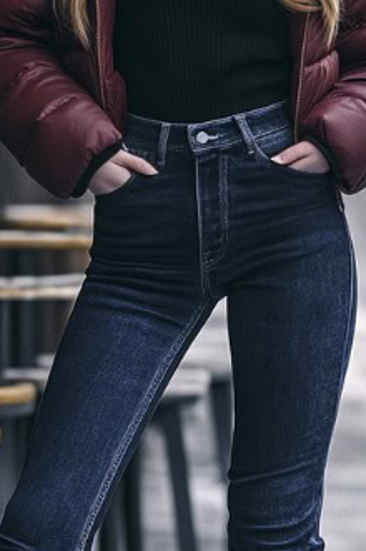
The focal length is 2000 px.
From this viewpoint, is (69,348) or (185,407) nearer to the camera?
(69,348)

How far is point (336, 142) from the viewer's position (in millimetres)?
3263

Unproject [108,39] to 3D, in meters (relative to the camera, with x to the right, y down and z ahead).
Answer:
(-0.12, -0.39, 3.30)

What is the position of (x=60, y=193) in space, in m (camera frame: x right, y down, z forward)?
(-0.20, -0.14, 3.33)

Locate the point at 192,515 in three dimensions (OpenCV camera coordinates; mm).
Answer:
(26, 672, 5625)

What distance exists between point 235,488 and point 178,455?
85.0 inches

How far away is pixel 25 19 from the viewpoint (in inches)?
132

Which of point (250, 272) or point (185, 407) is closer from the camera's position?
point (250, 272)

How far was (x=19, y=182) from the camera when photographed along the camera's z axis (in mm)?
9372

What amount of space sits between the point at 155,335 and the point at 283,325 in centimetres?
22

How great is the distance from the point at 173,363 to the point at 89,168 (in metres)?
0.38

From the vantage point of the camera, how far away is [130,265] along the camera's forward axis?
335 cm

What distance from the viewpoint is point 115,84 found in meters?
3.31

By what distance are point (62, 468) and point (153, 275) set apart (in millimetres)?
358

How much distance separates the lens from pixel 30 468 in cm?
326

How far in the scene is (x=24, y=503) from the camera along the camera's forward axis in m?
3.22

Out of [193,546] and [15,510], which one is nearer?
[15,510]

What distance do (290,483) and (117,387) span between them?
1.17 feet

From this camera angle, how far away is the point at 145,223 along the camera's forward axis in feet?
10.9

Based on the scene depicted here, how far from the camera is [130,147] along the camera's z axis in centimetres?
333

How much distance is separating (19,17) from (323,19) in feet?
1.67
